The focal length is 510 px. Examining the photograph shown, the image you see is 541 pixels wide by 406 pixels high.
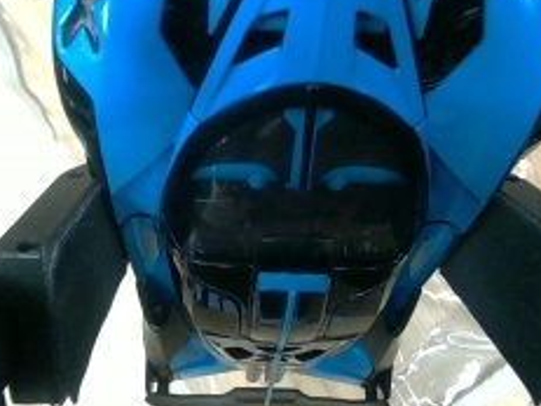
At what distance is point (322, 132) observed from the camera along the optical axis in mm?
68

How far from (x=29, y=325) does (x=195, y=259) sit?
2.5 cm

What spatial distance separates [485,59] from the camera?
6.7cm

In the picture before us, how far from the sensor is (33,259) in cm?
6.5

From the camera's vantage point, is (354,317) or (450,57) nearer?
(450,57)

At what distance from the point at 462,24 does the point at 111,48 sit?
0.147 feet

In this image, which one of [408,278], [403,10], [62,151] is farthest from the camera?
[62,151]

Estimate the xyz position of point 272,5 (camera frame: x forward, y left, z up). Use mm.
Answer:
(61, 0, 24)

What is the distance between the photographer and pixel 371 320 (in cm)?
9.1

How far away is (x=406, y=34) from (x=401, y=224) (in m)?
0.028

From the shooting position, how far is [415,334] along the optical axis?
0.288 metres

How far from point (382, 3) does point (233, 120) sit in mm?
24

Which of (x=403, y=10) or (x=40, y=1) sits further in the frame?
(x=40, y=1)

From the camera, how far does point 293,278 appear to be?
8.0cm

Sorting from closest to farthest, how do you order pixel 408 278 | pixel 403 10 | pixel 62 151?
1. pixel 403 10
2. pixel 408 278
3. pixel 62 151

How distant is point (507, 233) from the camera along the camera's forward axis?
0.275ft

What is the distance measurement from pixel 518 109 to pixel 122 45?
2.11 inches

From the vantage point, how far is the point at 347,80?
0.065m

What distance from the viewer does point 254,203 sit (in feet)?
0.243

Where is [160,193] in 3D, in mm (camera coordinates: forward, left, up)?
(76, 17, 1)

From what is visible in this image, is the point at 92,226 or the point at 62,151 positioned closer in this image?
the point at 92,226

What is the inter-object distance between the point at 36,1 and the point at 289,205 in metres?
0.282

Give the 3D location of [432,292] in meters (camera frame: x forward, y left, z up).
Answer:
(0.292, -0.089, -0.049)
